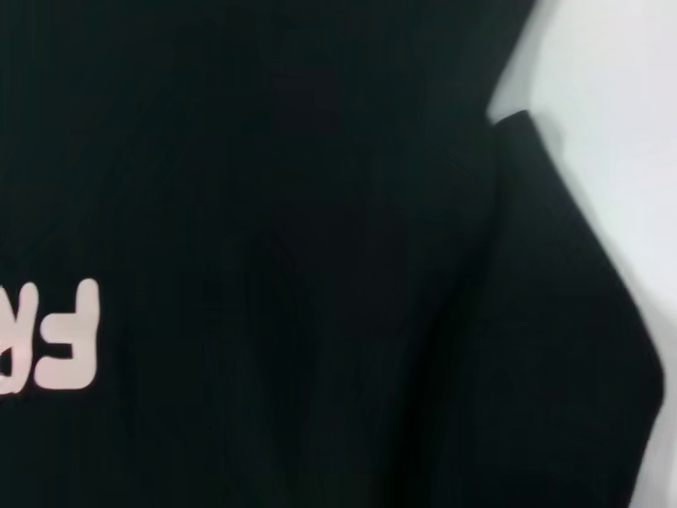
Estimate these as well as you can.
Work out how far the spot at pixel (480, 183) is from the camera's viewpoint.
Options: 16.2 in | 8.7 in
8.7 in
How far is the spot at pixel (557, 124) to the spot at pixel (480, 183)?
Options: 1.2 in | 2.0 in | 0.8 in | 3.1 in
1.2 in
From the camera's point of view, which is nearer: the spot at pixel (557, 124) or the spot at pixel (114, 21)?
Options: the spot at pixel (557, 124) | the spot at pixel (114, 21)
the spot at pixel (557, 124)
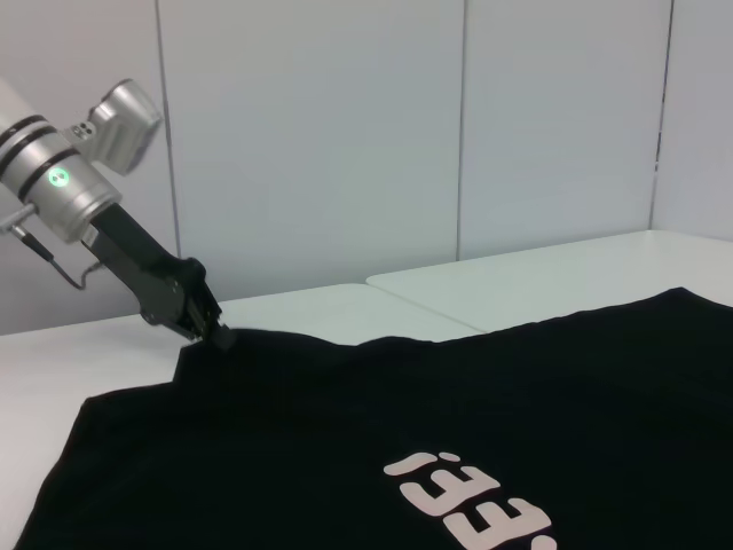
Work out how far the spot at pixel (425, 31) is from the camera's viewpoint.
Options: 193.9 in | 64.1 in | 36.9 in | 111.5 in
36.9 in
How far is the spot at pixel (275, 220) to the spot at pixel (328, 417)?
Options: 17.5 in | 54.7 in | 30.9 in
17.5 in
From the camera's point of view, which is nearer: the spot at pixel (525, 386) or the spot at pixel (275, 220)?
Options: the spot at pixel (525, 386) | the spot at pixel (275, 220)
the spot at pixel (525, 386)
